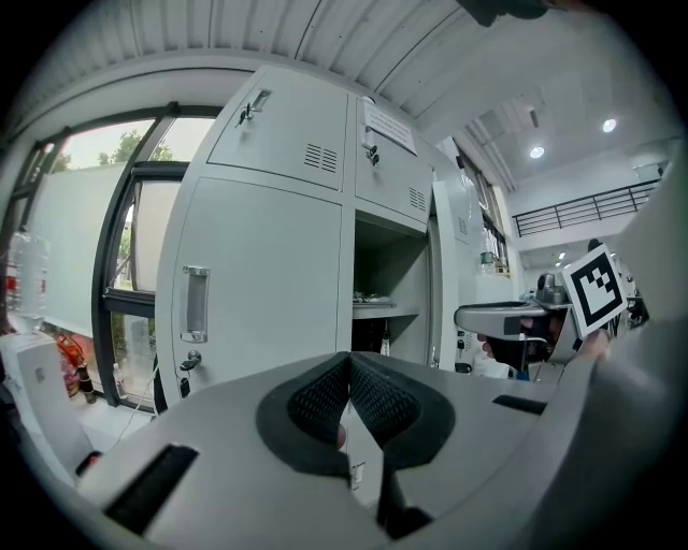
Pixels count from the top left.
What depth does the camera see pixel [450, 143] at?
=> Pixel [450, 143] sits about 1787 millimetres away.
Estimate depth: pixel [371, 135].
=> Its depth is about 357 millimetres.
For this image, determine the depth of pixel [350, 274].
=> 289 millimetres, roughly.
